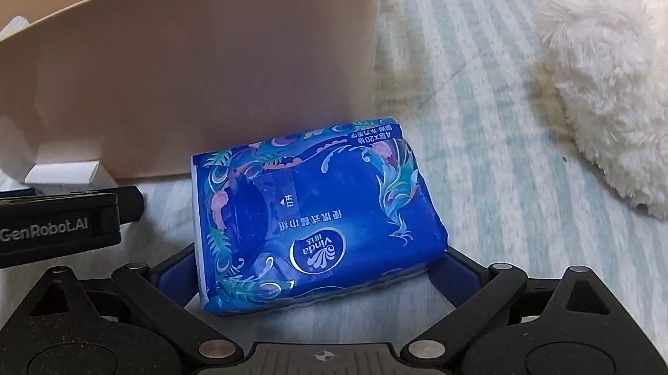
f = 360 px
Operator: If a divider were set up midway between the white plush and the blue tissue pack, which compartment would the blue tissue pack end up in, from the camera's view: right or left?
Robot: left
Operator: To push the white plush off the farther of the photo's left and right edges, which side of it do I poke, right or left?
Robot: right
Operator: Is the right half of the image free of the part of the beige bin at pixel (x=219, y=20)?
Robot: yes
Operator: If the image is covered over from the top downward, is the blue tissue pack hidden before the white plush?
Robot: no
